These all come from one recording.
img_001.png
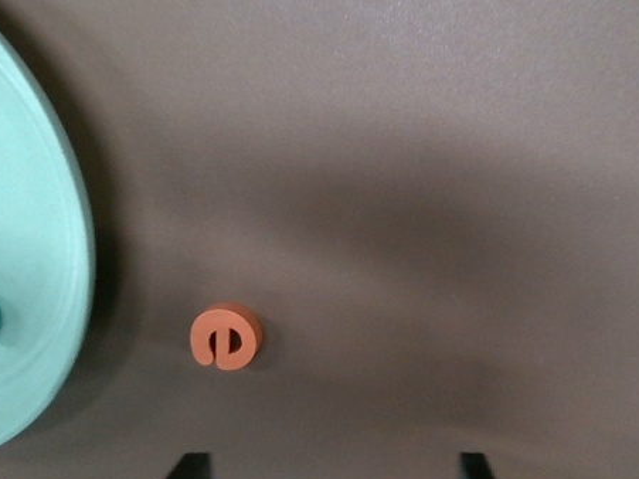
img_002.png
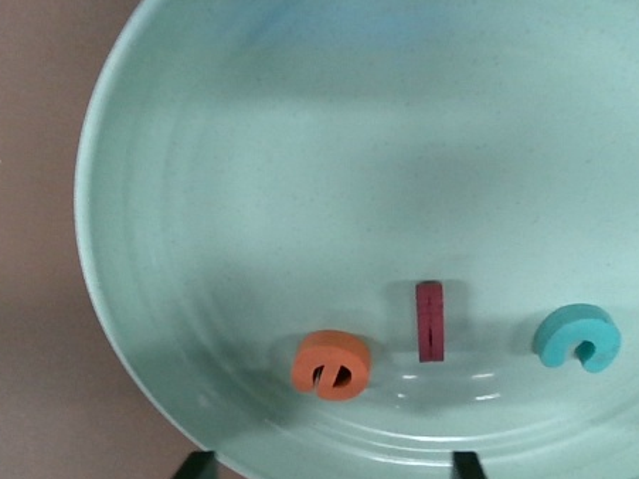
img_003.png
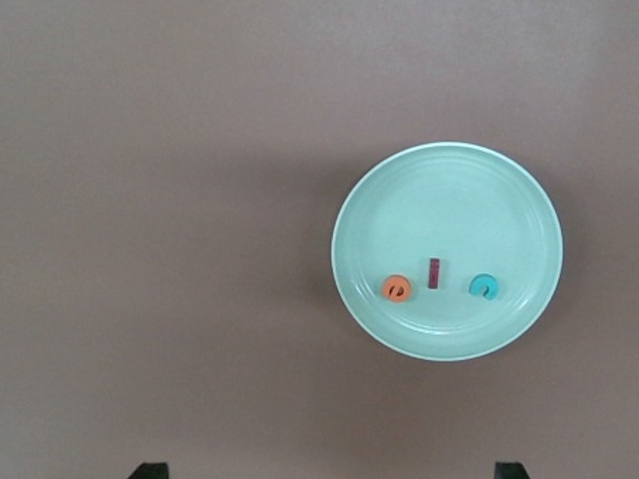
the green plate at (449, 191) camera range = 47 centimeters
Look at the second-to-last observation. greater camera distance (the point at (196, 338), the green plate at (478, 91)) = the point at (196, 338)
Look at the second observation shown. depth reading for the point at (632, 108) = 13 centimeters
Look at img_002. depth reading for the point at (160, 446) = 22 centimeters
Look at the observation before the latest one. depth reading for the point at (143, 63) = 12 centimeters
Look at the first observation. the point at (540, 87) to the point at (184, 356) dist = 16 centimeters
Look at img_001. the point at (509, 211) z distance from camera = 18 centimeters
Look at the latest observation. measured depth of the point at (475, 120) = 45 centimeters
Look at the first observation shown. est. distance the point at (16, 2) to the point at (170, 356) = 13 centimeters
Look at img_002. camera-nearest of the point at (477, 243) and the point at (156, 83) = the point at (156, 83)
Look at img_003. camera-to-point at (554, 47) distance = 43 centimeters
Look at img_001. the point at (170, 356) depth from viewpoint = 22 centimeters
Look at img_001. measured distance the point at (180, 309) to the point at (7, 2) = 12 centimeters
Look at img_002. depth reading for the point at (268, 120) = 14 centimeters
